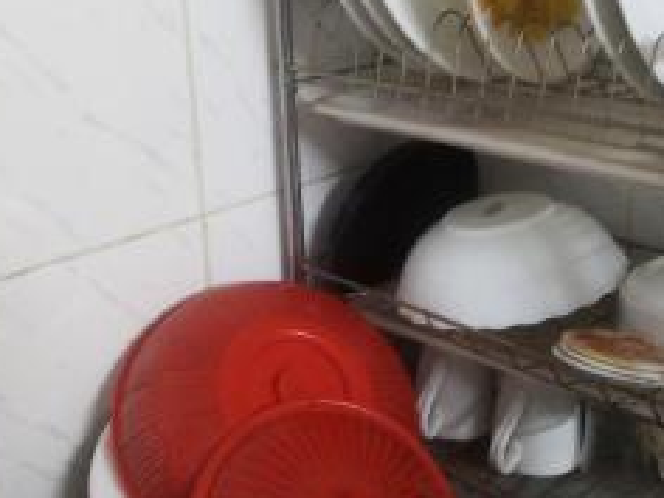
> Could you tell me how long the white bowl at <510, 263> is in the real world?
In real life, the white bowl at <510, 263> is about 7.0 inches long.
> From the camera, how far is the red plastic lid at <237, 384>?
The red plastic lid at <237, 384> sits 40.9 inches from the camera.
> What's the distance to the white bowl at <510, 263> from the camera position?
From where the picture was taken, the white bowl at <510, 263> is about 42.2 inches away.
